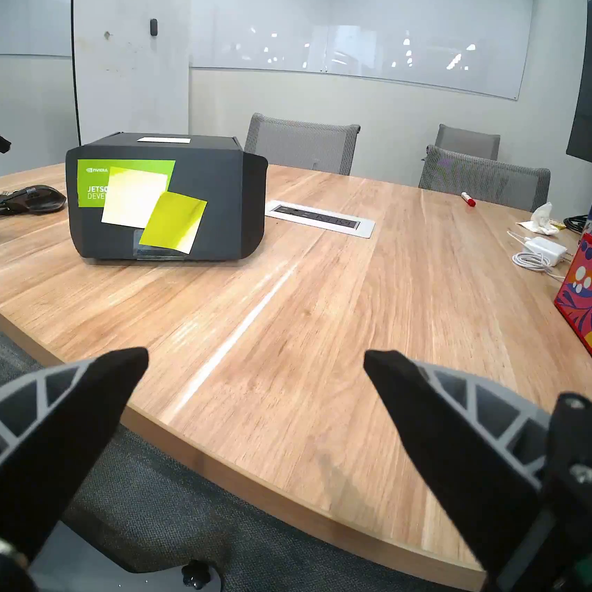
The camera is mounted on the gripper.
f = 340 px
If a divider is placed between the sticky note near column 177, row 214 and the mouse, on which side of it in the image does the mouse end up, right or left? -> left
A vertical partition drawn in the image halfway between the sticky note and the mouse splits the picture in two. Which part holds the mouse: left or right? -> left
